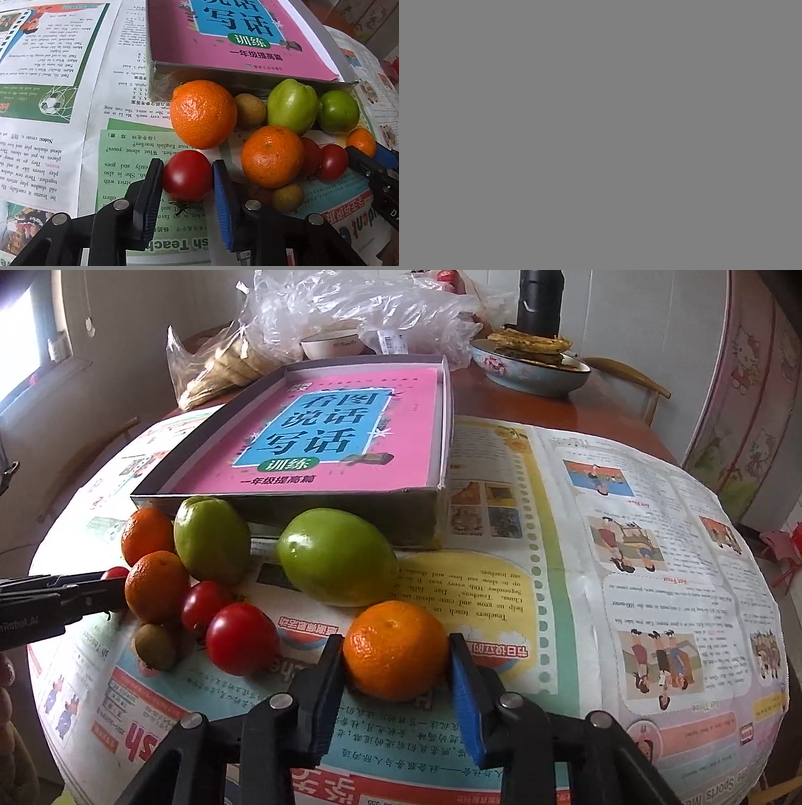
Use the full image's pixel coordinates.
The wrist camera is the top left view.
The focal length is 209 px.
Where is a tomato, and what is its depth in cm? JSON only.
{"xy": [187, 175], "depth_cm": 10.6}
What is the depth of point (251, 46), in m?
0.201
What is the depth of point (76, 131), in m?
0.127
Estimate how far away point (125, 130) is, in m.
0.137
